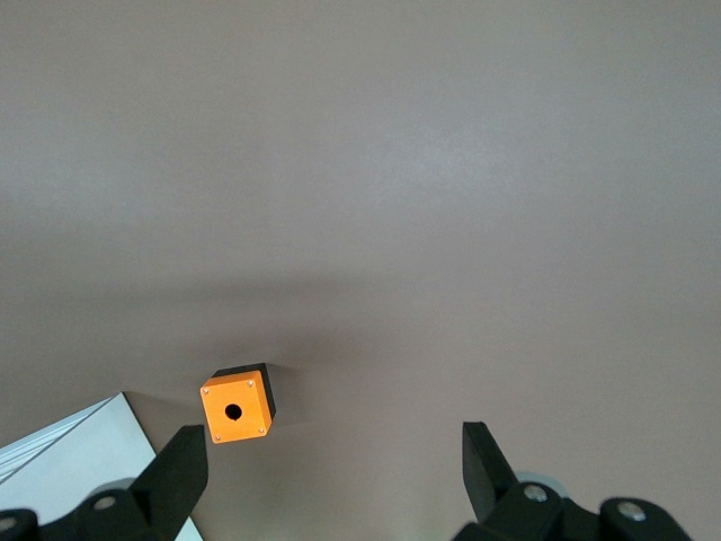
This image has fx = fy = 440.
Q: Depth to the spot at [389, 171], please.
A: Approximately 22.4 inches
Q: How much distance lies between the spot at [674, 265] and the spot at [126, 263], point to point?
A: Approximately 29.1 inches
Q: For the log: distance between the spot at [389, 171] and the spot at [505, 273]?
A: Approximately 8.1 inches
